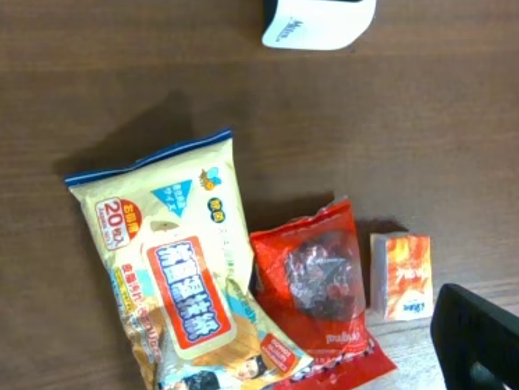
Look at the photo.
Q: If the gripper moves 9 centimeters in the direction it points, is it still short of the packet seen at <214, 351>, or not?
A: yep
